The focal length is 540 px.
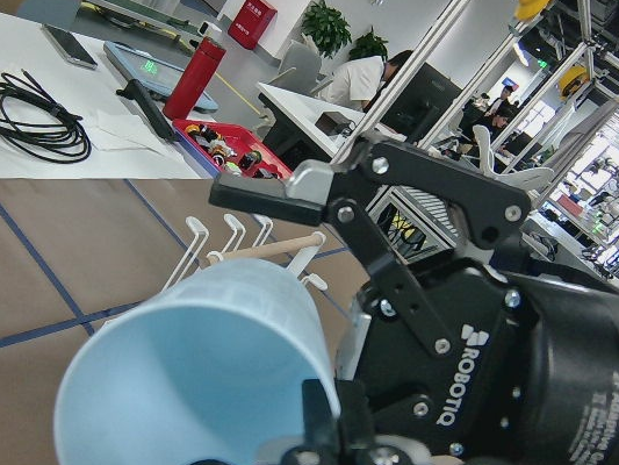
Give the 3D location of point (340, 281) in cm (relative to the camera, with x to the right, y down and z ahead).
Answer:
(6.1, 9.7, 106.4)

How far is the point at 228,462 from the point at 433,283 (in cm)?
9.5

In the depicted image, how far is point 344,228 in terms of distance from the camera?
0.175m

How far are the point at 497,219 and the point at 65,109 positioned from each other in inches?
40.89

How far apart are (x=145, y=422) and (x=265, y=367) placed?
0.176 ft

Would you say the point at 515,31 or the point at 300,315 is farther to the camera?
the point at 515,31

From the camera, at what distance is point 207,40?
127.9cm

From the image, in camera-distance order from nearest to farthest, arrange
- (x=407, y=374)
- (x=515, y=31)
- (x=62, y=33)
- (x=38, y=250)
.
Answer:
1. (x=407, y=374)
2. (x=38, y=250)
3. (x=62, y=33)
4. (x=515, y=31)

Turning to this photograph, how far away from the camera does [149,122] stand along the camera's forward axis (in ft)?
4.145

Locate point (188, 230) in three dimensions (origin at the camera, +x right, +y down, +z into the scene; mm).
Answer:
(-194, -3, 863)

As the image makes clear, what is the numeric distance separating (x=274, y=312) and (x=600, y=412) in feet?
0.360

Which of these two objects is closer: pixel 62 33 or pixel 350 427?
pixel 350 427

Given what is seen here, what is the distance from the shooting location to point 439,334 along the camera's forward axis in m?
0.184

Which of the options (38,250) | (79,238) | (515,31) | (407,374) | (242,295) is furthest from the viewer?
(515,31)

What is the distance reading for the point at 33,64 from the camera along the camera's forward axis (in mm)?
1136

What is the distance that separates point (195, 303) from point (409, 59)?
49.77 inches

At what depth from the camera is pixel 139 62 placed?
4.784ft

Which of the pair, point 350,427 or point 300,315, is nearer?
point 350,427

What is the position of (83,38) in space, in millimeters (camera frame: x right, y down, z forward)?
(-602, -514, 1409)

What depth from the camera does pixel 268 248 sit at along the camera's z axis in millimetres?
589

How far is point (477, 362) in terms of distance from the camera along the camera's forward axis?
0.193 meters

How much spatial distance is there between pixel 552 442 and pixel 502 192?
81mm

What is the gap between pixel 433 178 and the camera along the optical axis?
0.175 m
